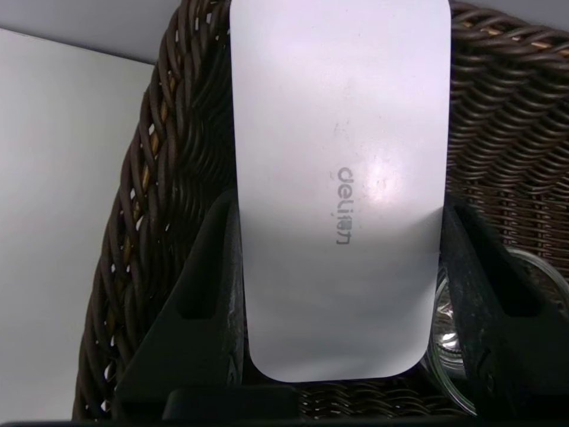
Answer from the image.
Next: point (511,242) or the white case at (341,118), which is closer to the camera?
Checking point (511,242) against the white case at (341,118), the one with less depth is the white case at (341,118).
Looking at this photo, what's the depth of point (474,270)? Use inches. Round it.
The range from the camera to point (474,270) is 4in.
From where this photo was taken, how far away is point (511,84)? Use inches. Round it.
Point (511,84) sits 6in from the camera.
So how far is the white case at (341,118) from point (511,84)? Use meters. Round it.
The distance of the white case at (341,118) from point (511,84) is about 0.09m.
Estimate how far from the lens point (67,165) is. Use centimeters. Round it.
From the viewpoint of this photo, point (67,165) is 24cm away.
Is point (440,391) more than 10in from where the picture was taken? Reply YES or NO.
NO
